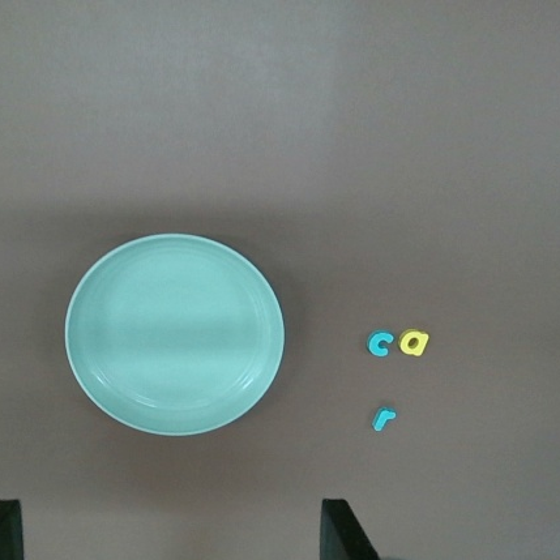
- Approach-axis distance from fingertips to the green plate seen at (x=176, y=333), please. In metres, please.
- 0.318 meters
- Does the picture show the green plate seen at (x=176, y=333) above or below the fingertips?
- Above
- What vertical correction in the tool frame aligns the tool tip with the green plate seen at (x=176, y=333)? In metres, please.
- Up 0.021 meters
